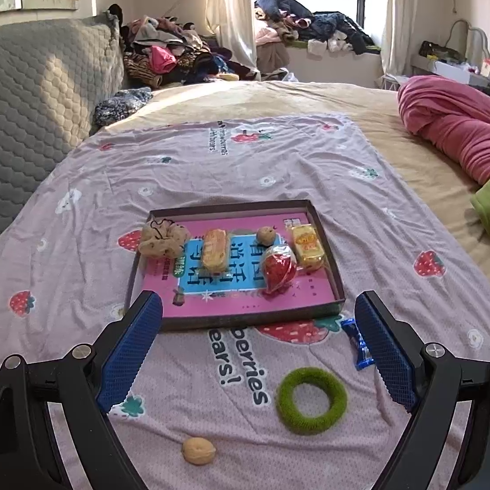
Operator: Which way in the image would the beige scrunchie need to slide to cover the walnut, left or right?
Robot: right
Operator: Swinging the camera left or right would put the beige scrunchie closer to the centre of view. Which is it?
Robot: left
